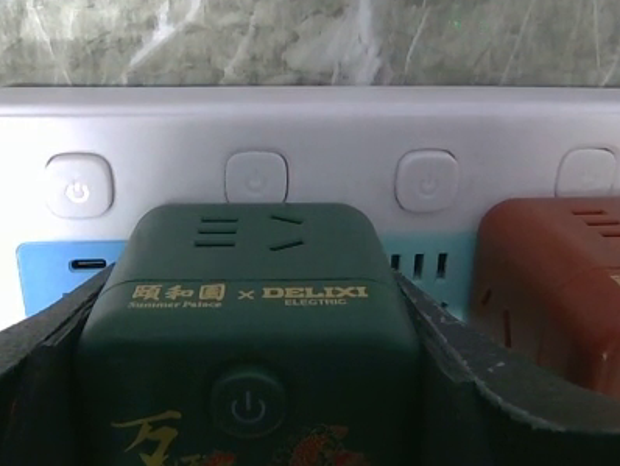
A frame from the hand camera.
> Which one is closer to the lens, pixel [382, 370] or pixel [306, 225], in this image? Tell me briefly.
Pixel [382, 370] is nearer.
> Along the viewing direction, how far away is pixel [70, 169]? Tell me briefly.
Its depth is about 5.5 inches.
> Has pixel [572, 278] got more than 10 inches of space between it and the camera? Yes or no?
No
> Is pixel [33, 423] nearer the camera than pixel [443, 83] is? Yes or no?
Yes
> What's the depth of pixel [38, 8] in this frame? Tell me briefly.
6.0 inches, roughly.
